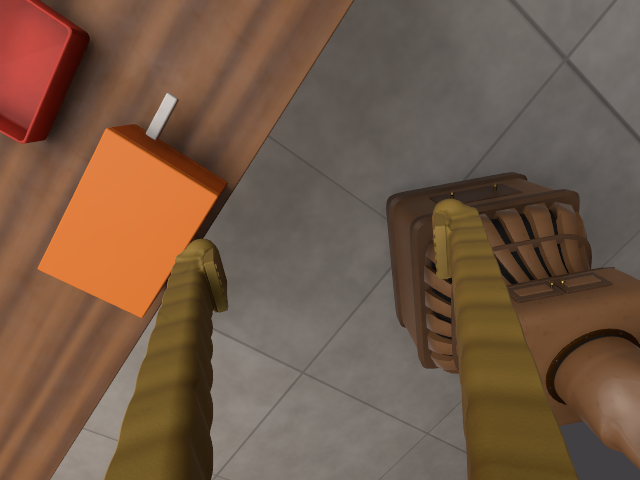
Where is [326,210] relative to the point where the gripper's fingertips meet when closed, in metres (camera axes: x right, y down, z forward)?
(0.021, -0.117, 1.072)

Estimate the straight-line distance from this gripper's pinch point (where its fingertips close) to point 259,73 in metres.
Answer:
0.250

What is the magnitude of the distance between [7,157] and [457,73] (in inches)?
48.28

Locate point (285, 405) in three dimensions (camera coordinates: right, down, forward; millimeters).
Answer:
(-167, 799, 1653)

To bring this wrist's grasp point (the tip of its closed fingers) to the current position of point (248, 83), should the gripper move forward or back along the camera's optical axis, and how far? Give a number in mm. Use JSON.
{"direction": "forward", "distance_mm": 150}

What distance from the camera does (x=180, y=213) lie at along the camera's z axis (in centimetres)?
36.2

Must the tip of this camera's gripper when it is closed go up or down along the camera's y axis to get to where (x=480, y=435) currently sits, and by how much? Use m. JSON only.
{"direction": "down", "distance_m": 0.035}

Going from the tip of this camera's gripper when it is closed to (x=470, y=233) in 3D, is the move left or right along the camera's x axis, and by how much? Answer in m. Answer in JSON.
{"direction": "right", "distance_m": 0.072}

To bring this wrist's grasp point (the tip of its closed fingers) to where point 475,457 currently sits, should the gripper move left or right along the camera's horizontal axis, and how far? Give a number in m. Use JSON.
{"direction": "right", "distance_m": 0.026}

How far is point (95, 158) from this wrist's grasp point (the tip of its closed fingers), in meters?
0.260

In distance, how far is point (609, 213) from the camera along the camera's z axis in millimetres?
1418

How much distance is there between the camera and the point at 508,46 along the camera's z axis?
1.148 meters

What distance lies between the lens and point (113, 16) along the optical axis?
1.147ft

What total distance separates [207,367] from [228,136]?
1.067ft

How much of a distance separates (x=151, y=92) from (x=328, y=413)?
1686 mm

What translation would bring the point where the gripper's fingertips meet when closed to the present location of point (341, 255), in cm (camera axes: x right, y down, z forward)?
(8.3, 5.8, 114.8)

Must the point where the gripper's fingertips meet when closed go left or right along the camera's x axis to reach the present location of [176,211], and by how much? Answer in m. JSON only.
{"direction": "left", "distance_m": 0.155}

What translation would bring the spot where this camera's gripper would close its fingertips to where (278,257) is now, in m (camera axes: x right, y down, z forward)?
(-0.169, 0.065, 1.127)

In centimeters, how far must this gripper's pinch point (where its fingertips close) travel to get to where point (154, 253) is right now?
23.5

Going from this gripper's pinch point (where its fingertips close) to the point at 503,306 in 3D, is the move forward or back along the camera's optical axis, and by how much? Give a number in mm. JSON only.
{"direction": "back", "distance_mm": 123}
